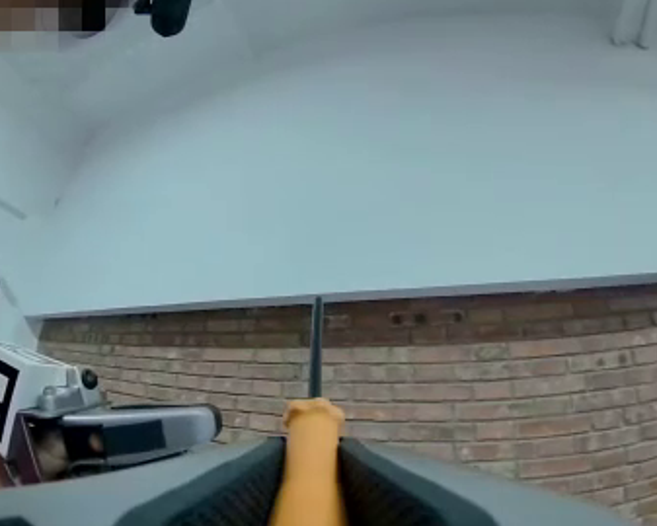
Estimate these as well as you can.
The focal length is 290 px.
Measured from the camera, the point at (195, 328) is 112.5 cm away.
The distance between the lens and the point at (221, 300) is 97.7 cm.
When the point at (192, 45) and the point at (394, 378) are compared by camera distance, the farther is the point at (192, 45).
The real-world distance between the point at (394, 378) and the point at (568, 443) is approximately 57.1 cm.
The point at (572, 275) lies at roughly 71.4 cm from the camera.
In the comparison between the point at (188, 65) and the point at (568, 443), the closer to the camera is the point at (568, 443).
